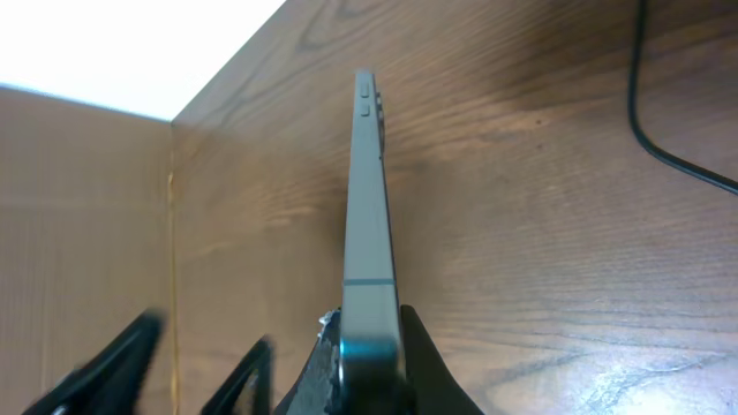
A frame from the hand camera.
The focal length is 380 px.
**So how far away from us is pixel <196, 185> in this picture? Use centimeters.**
Roughly 77.8 cm.

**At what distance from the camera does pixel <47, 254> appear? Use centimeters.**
It's about 68.2 cm away.

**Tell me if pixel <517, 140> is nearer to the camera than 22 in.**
yes

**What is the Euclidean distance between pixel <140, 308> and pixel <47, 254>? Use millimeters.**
It comes to 194 mm.

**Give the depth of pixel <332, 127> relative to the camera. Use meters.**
Somewhere near 0.492 m.

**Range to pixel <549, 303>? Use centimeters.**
It's roughly 29.6 cm from the lens.

